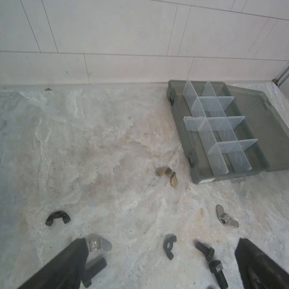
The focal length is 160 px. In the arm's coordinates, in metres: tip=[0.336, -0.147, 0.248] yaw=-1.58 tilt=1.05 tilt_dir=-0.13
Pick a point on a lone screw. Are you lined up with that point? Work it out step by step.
Lone screw: at (96, 268)
Going straight down, the gripper lands at: (132, 260)
Error right in the image ≈ -0.058 m
Error up in the image ≈ -0.011 m
Image right, in the arm's axes = (cos(yaw), sin(yaw)) = (cos(-1.58), sin(-1.58)) = (-0.009, -1.000)
Image up, in the arm's axes = (-sin(yaw), cos(yaw)) = (1.000, -0.009)
Move = error right * image right + error up * image up = -0.058 * (-0.009, -1.000) + (-0.011) * (1.000, -0.009) = (-0.010, 0.058) m
New position = tip + move = (0.336, -0.147) + (-0.010, 0.058) = (0.326, -0.089) m
Distance to move = sqrt((-0.010)^2 + 0.058^2) = 0.059 m
Lined up (within 0.02 m)? 0.059 >= 0.02, so no
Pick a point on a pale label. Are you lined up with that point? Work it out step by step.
Pale label: at (205, 181)
Going straight down, the gripper lands at: (132, 260)
Error right in the image ≈ 0.152 m
Error up in the image ≈ 0.141 m
Image right, in the arm's axes = (cos(yaw), sin(yaw)) = (cos(-1.58), sin(-1.58)) = (-0.009, -1.000)
Image up, in the arm's axes = (-sin(yaw), cos(yaw)) = (1.000, -0.009)
Move = error right * image right + error up * image up = 0.152 * (-0.009, -1.000) + 0.141 * (1.000, -0.009) = (0.140, -0.153) m
New position = tip + move = (0.336, -0.147) + (0.140, -0.153) = (0.476, -0.300) m
Distance to move = sqrt(0.140^2 + (-0.153)^2) = 0.207 m
Lined up (within 0.02 m)? 0.207 >= 0.02, so no
